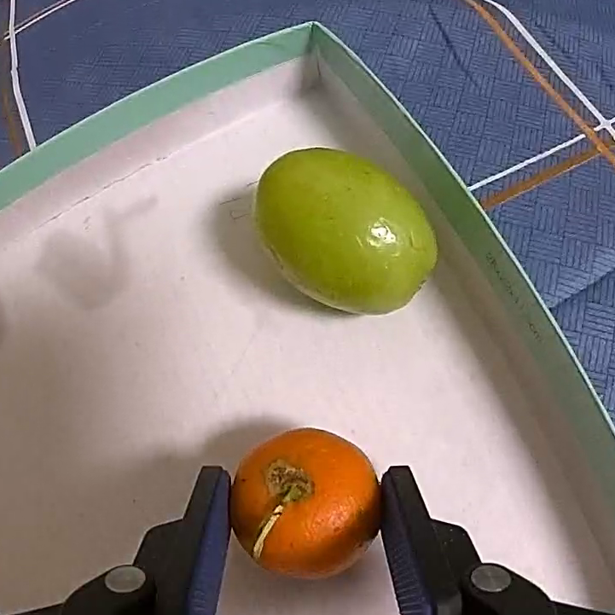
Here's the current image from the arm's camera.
How far into the scene is the orange seen at (304, 494), counting from the camera?
Options: 6.6 centimeters | 10.8 centimeters | 4.0 centimeters
10.8 centimeters
Give your best guess for how wide the green fruit seen at (342, 229) is.
Options: 1.8 centimeters | 3.0 centimeters | 5.0 centimeters
5.0 centimeters
Which one is more in the foreground, the green fruit seen at (342, 229) or the white tray seen at (90, 333)?
Options: the green fruit | the white tray
the green fruit
